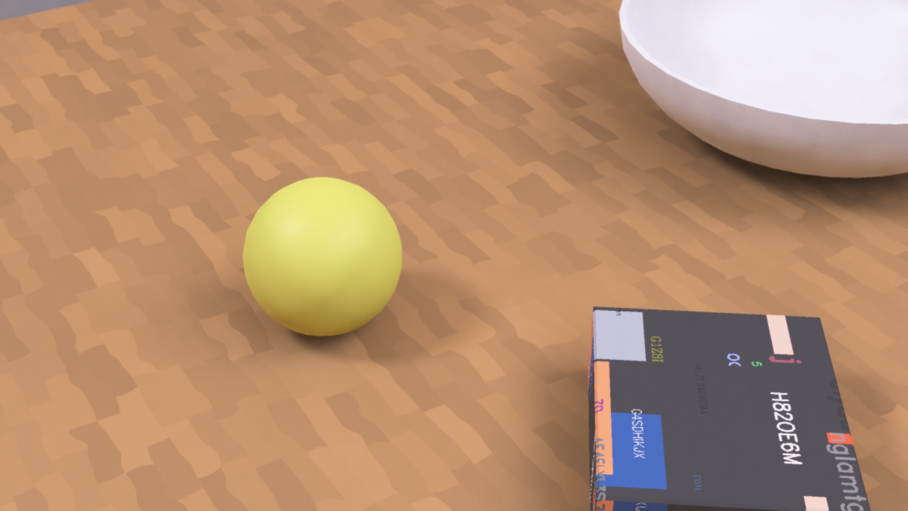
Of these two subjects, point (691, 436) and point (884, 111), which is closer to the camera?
point (691, 436)

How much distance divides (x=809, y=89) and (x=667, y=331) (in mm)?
248

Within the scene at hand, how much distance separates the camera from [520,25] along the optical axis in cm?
69.8

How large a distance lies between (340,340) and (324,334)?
0.013m

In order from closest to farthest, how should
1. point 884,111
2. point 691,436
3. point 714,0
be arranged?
point 691,436, point 884,111, point 714,0

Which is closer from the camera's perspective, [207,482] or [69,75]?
[207,482]

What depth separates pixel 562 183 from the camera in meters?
0.561

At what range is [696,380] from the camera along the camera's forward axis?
1.333 feet

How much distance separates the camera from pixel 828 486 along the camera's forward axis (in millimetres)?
367

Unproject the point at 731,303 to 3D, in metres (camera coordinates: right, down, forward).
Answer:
(0.105, 0.018, 0.488)

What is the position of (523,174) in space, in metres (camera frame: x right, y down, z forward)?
(0.031, -0.036, 0.568)

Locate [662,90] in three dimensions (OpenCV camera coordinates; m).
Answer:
(0.088, -0.069, 0.544)

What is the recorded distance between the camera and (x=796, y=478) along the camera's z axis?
370mm

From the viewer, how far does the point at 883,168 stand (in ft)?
1.718

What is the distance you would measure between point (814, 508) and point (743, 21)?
35.1cm

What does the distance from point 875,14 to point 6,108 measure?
0.429 metres

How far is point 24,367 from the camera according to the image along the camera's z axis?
1.494ft

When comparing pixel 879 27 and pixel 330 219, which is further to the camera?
pixel 879 27

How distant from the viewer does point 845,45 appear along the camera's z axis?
0.646 metres

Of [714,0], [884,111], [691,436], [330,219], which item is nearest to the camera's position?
[691,436]

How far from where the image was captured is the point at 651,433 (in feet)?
1.266

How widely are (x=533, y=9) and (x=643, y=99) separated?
118 millimetres

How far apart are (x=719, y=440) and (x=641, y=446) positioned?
2.4cm
